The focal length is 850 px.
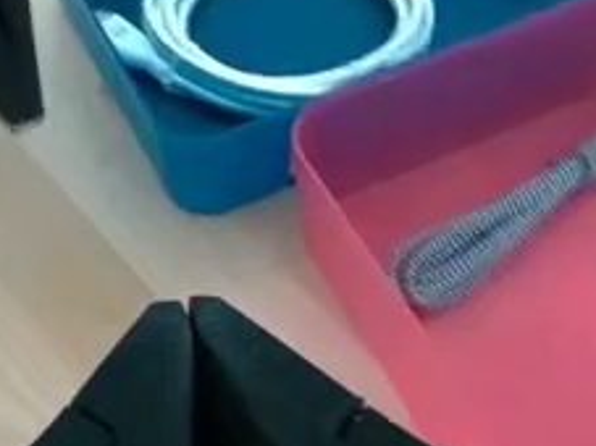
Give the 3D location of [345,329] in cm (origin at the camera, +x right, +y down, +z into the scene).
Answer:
(1.6, 4.2, 35.1)

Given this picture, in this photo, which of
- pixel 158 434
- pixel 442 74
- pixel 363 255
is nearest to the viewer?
pixel 158 434

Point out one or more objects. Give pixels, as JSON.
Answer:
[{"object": "grey braided cable", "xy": [547, 192]}]

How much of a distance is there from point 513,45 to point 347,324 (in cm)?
12.6

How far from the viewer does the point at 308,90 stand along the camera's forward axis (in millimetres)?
383

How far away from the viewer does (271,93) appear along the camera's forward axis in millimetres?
382

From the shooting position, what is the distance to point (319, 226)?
32.8cm

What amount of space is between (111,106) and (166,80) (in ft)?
0.101

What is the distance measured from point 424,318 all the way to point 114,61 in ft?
0.538

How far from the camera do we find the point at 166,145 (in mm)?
329

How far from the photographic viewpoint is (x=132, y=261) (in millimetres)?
359

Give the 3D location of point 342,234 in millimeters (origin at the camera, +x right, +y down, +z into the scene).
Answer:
(14, 4, 306)

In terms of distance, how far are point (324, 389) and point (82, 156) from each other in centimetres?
32.4

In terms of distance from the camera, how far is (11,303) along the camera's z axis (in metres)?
0.343

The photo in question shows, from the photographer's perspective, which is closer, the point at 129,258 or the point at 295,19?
the point at 129,258

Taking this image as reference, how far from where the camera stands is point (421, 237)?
358mm

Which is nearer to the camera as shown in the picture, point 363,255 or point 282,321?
point 363,255

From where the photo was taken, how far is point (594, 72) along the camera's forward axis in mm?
400
